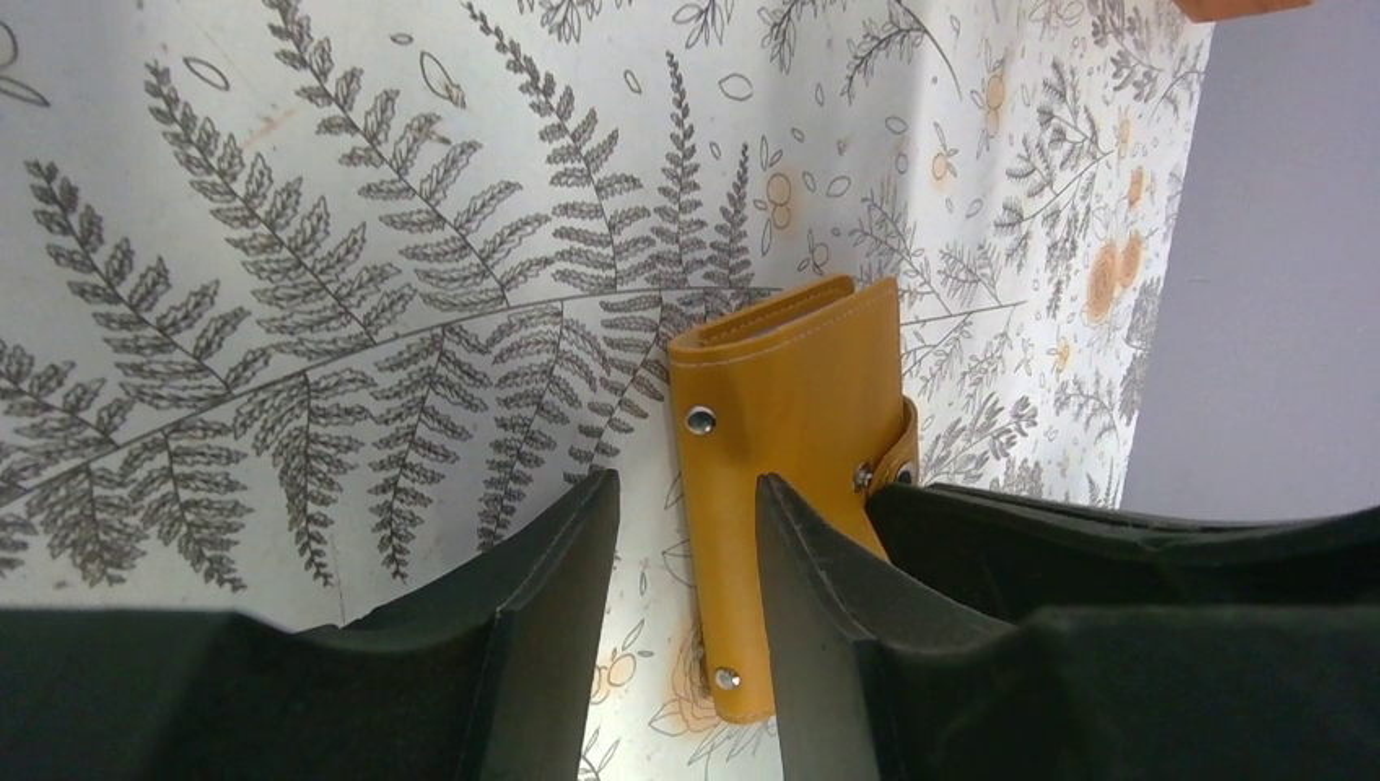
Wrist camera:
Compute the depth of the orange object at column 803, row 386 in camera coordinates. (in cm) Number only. 16.4
